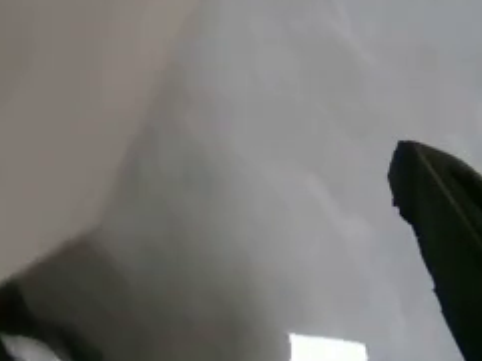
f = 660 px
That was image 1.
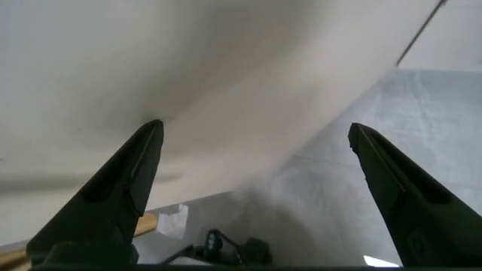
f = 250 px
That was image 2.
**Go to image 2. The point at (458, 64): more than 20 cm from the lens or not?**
yes

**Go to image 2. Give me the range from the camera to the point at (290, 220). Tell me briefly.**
Along the camera's viewing axis, the point at (290, 220) is 62.3 cm out.

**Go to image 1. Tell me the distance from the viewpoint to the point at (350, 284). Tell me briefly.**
The point at (350, 284) appears at a camera distance of 70.8 cm.

